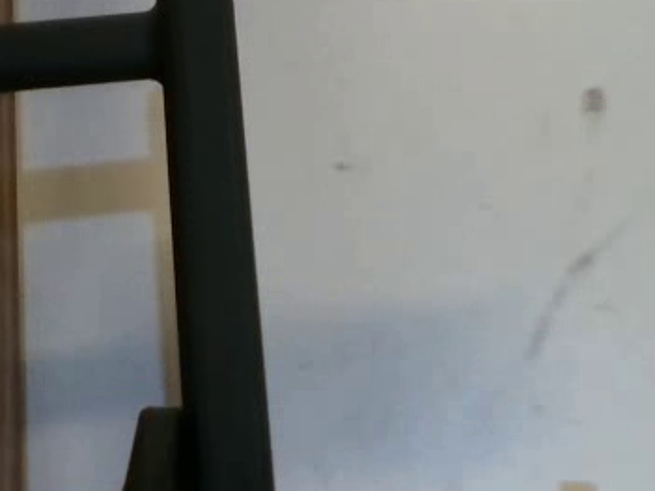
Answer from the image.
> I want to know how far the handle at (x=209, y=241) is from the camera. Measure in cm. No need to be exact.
19
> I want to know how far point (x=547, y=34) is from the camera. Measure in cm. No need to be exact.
29
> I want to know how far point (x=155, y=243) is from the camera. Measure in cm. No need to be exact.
28
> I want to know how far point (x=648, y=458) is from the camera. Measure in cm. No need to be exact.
26
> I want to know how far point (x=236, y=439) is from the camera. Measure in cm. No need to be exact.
18
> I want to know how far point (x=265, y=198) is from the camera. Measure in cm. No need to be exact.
28
